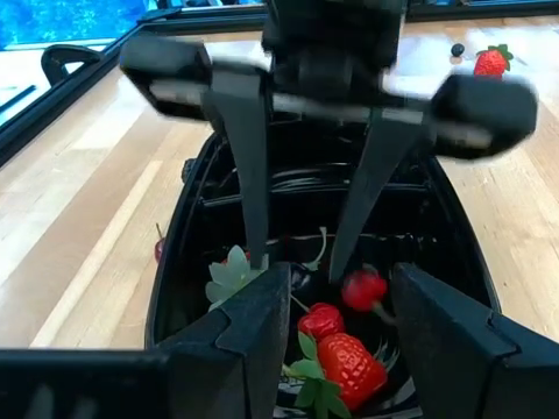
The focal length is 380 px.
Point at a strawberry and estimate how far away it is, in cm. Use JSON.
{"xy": [494, 58], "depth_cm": 40.1}
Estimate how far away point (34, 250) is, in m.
0.261
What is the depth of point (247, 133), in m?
0.163
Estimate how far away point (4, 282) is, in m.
0.240
